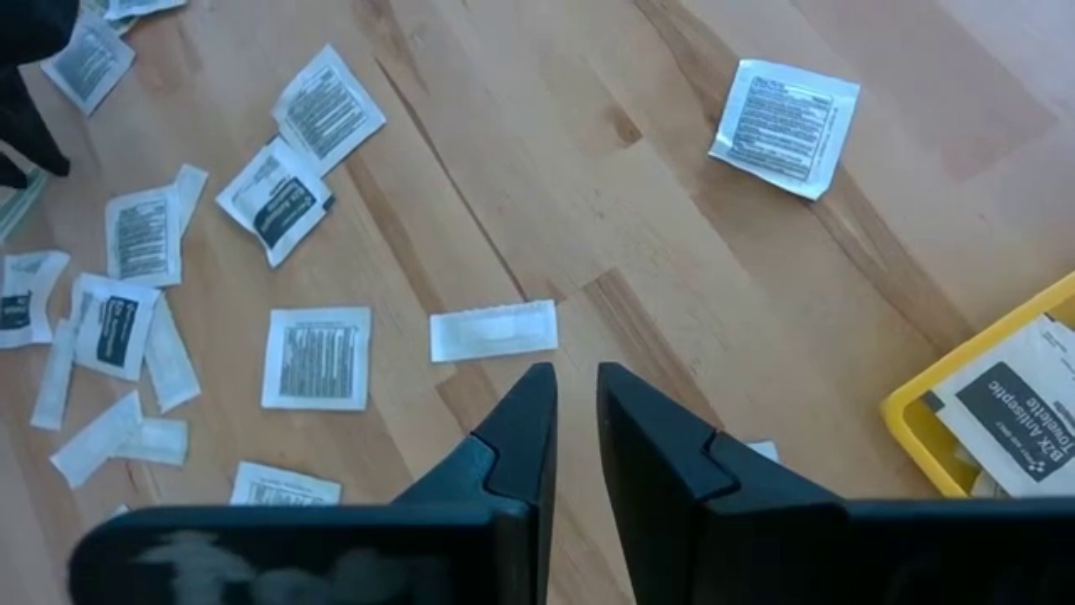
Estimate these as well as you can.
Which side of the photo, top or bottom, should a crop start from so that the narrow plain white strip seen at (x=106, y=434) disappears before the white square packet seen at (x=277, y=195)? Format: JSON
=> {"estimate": "bottom"}
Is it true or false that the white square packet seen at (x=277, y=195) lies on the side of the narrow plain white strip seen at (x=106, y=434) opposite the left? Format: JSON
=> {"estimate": "true"}
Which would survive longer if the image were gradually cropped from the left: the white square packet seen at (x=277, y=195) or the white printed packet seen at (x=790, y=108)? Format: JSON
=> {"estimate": "the white printed packet"}
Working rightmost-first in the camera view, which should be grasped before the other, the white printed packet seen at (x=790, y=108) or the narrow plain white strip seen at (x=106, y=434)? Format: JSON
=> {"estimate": "the white printed packet"}
